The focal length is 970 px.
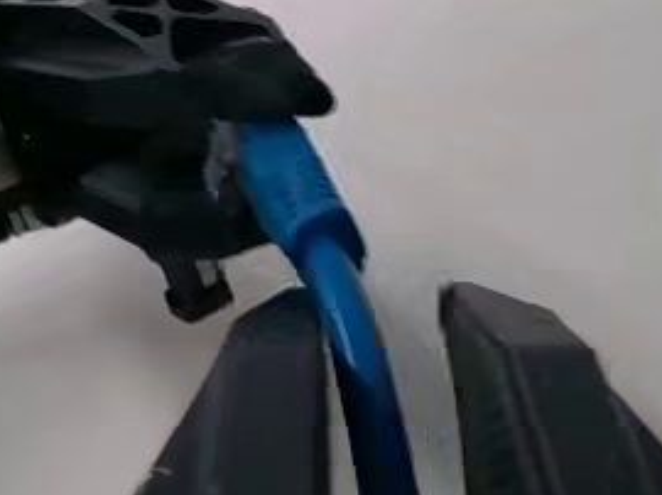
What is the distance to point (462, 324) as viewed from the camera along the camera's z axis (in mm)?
88

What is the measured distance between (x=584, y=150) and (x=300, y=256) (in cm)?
18.7

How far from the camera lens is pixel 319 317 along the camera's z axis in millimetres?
86

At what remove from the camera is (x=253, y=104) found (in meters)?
0.12

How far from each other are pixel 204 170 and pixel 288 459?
0.266 ft

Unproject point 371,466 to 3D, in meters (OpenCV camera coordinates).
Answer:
(0.003, 0.019, 0.084)

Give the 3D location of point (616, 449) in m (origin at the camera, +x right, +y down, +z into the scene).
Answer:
(0.020, 0.015, 0.070)

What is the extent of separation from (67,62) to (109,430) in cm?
16.9

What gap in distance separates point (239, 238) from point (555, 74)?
0.638 ft

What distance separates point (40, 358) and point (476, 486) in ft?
0.91

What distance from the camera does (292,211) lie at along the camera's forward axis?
4.23 inches

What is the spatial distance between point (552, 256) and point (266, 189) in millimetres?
155

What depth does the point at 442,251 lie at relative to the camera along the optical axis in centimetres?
27.2

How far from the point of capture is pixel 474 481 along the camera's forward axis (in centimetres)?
8.2

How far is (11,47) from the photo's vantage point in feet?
0.53

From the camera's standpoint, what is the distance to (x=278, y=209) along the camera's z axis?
0.11 m

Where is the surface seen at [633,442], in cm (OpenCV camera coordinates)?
(2.2, 1.4, 7.1)

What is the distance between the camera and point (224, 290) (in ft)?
0.79
